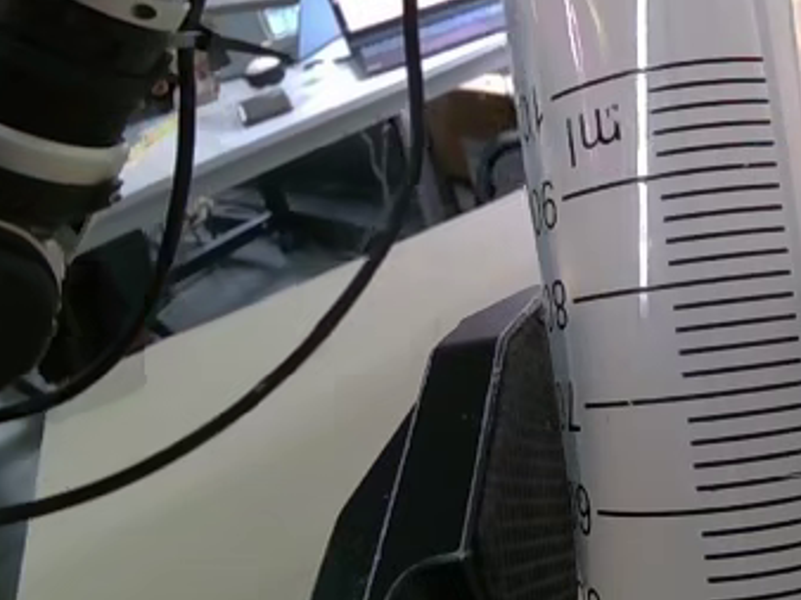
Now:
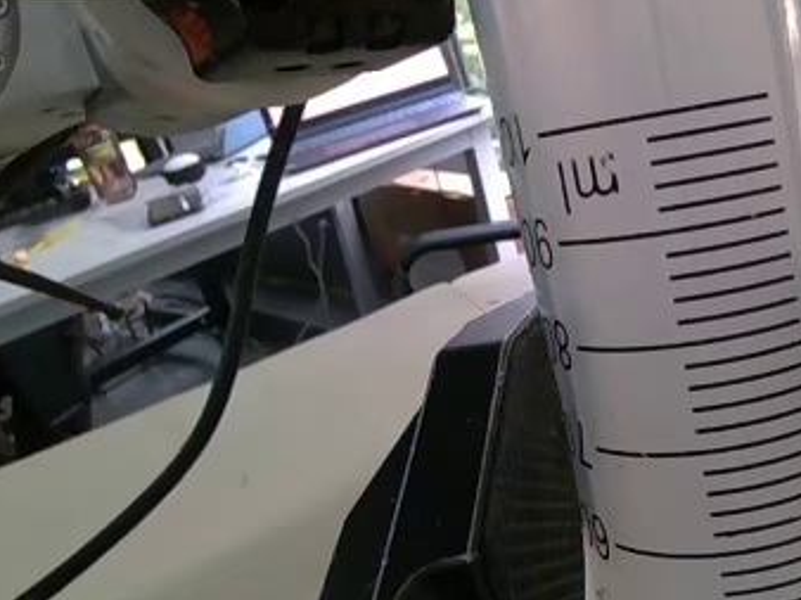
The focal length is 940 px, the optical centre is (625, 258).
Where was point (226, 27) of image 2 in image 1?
out of view
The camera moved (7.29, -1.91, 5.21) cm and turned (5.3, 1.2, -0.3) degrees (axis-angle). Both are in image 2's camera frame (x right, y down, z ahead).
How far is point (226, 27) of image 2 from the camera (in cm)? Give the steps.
Same point in image 1: out of view, so can't triangulate
Depth by eye ≈ 12.3 cm
